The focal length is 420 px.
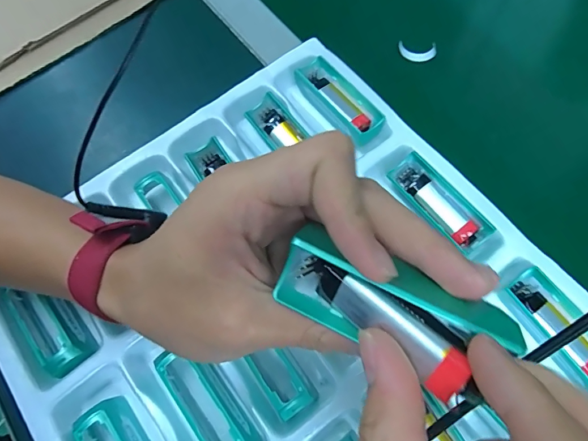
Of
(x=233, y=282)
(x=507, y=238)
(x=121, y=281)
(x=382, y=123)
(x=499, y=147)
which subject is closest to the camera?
(x=233, y=282)

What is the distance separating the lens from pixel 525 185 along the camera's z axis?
1.048 m

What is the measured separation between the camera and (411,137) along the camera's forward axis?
0.311m

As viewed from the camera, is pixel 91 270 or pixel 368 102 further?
pixel 368 102

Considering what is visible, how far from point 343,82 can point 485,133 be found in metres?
0.830

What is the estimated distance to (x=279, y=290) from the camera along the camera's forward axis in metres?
0.149

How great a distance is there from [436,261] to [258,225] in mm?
60

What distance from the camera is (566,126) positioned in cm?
96.2

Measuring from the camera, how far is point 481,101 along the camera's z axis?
980 mm

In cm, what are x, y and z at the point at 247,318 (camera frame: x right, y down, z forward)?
(-1.6, 3.4, 14.7)

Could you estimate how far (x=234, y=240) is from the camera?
0.141 metres

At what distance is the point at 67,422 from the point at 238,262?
0.196 meters

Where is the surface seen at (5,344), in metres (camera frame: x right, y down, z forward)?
(-0.186, 0.080, 0.280)

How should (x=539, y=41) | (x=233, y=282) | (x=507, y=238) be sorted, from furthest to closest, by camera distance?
(x=539, y=41)
(x=507, y=238)
(x=233, y=282)

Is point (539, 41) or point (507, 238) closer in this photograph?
point (507, 238)

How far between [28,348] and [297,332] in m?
0.213

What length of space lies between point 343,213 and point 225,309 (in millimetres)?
55

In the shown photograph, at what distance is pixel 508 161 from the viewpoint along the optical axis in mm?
1039

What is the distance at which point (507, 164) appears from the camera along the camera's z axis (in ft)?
3.419

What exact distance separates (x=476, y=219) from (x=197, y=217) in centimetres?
21.0

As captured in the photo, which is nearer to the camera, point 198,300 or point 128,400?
point 198,300

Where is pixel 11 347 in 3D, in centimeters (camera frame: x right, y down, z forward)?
(-18.1, 8.2, 27.9)

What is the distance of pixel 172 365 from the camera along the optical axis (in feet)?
0.893
